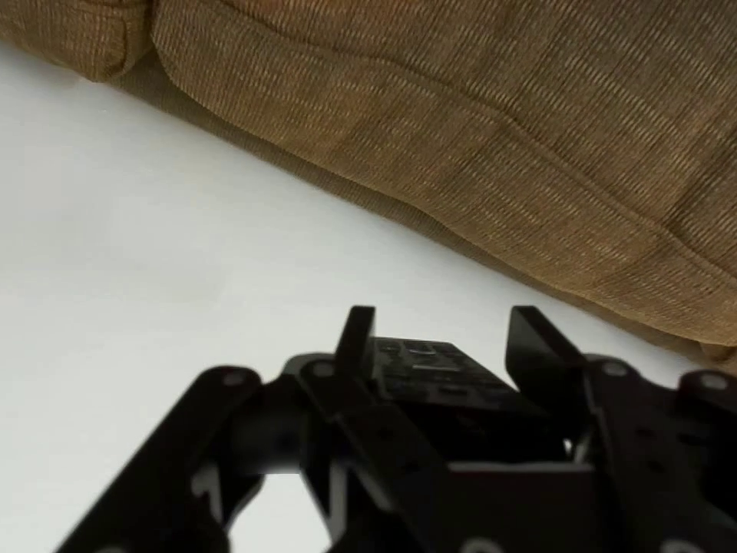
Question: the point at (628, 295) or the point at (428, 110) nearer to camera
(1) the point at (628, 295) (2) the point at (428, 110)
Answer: 2

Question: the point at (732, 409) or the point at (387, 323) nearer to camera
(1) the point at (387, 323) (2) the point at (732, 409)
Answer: 2

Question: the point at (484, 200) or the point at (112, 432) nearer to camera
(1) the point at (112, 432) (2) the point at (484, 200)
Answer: 2

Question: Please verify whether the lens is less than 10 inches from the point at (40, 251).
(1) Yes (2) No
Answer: 2

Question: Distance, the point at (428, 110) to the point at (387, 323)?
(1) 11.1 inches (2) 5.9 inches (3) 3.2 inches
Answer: 1

